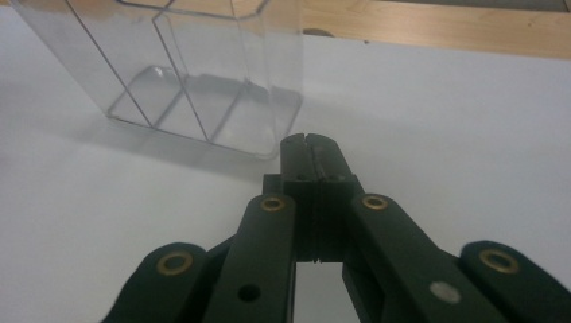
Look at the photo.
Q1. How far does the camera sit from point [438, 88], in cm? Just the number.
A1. 19.9

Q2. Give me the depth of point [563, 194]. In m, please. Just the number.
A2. 0.150

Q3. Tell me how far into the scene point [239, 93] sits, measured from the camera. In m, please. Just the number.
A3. 0.141

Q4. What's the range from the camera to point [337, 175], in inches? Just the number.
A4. 3.3

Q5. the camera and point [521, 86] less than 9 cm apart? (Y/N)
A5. N

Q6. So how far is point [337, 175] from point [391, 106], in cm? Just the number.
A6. 12.7

